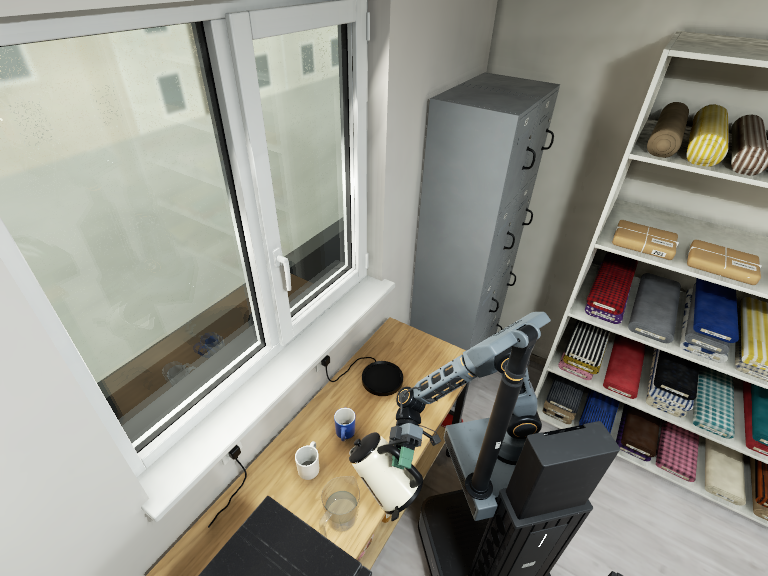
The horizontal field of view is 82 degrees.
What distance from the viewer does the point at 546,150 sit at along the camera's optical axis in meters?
2.329

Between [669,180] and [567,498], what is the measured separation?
5.331 feet

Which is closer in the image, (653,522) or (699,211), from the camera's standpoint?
(699,211)

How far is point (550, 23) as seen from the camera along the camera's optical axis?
6.655 feet

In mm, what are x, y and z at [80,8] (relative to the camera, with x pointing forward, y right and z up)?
(716, -495, 456)

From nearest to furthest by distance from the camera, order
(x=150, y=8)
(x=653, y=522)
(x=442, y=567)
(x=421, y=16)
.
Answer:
(x=150, y=8) < (x=421, y=16) < (x=442, y=567) < (x=653, y=522)

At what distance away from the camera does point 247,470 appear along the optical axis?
1.574 metres

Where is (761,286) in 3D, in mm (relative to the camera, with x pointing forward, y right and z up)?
(1690, 1453, 6)

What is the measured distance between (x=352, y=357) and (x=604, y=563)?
1.560 m

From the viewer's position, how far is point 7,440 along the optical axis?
0.860 metres

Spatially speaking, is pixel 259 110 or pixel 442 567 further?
pixel 442 567

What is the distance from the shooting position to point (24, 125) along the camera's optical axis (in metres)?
2.143

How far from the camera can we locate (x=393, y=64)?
153.8 centimetres

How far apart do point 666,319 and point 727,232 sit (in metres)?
0.480

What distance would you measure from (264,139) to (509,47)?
1.544 meters

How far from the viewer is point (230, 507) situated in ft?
4.824

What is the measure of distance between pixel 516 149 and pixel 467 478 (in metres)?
1.274

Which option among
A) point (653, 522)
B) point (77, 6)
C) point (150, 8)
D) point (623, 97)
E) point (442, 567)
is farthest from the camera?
point (653, 522)

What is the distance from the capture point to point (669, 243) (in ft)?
5.983

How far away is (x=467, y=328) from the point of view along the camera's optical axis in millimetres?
2366

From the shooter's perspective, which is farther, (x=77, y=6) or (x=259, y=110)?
(x=259, y=110)

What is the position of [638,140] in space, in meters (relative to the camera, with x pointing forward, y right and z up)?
(1.774, 1.028, 0.596)

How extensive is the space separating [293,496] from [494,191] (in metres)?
1.418
